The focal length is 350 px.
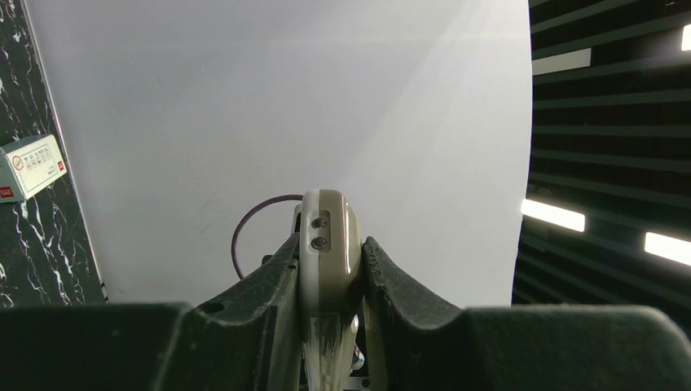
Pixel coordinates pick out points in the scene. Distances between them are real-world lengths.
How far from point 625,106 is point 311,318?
7.999 ft

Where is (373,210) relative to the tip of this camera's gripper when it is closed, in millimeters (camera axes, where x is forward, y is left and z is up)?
(646, -80, -9)

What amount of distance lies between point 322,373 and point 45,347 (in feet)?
0.318

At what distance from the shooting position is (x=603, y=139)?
204.5 cm

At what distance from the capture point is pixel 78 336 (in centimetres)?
3.2

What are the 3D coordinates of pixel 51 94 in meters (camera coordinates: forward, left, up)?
(0.605, 0.500, 0.181)

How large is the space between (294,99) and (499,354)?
718mm

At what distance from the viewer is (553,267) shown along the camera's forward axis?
2.587 meters

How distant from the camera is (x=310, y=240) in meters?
0.115

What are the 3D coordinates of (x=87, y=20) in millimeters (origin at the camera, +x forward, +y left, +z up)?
(604, 437, 309)

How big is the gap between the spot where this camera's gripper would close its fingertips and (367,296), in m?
0.045

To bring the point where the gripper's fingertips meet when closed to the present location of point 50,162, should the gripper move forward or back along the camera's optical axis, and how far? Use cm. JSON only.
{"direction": "forward", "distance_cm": 31.6}

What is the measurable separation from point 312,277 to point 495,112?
82.8 centimetres

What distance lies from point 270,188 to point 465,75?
49.7 cm

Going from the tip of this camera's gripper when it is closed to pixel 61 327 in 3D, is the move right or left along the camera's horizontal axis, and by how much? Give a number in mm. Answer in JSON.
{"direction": "left", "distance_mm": 24}

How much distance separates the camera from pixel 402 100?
0.758 metres

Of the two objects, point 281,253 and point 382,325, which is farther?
point 281,253

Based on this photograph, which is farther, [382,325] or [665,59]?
[665,59]

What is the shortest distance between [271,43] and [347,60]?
15.4cm

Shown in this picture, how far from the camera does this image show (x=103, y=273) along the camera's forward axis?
2.251ft

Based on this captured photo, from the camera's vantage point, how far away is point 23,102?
0.483 meters

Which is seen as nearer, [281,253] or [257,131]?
[281,253]

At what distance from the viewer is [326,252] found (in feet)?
0.367

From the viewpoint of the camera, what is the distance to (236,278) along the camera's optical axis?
754 mm

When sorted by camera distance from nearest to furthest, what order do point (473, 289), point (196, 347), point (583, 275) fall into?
1. point (196, 347)
2. point (473, 289)
3. point (583, 275)

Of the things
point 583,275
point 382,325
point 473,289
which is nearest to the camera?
point 382,325

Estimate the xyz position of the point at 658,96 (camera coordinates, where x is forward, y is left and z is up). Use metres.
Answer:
(1.729, -1.589, 0.509)
